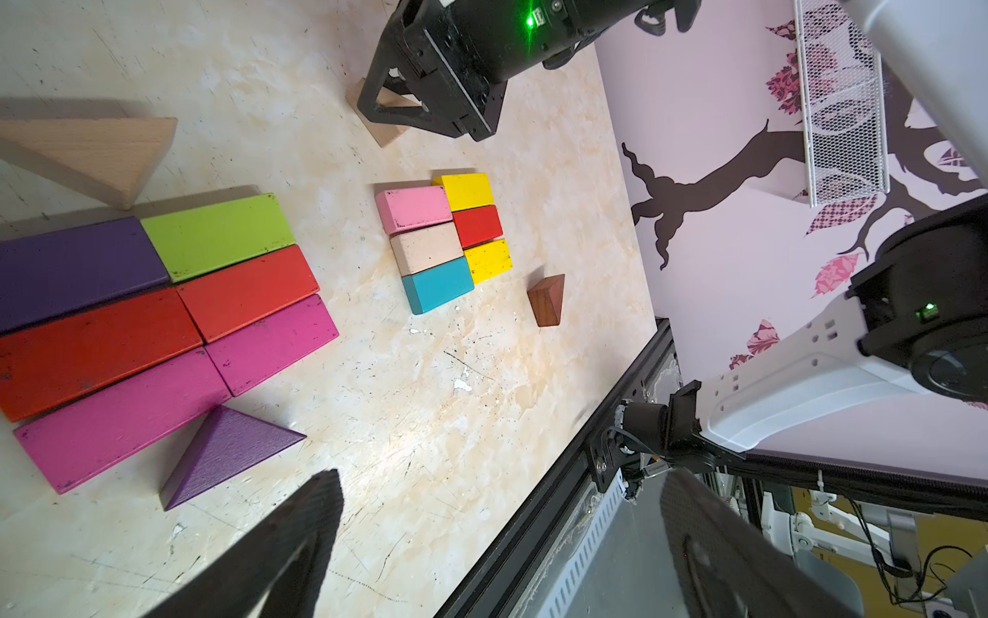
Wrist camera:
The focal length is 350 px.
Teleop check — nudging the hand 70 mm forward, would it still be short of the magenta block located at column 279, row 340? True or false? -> true
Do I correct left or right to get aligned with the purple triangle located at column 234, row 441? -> Hmm, left.
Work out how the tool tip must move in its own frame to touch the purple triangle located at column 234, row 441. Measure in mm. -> It's 123 mm to the left, 42 mm down and 54 mm forward in the gripper's frame.
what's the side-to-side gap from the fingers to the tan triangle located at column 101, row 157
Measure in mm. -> About 162 mm to the left, I think.
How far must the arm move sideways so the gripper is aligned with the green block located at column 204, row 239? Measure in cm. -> From here, 14.8 cm to the left.
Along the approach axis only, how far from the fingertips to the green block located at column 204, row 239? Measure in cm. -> Roughly 10.5 cm ahead of the tips.
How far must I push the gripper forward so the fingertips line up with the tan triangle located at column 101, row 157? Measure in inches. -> Still 3.4 in.
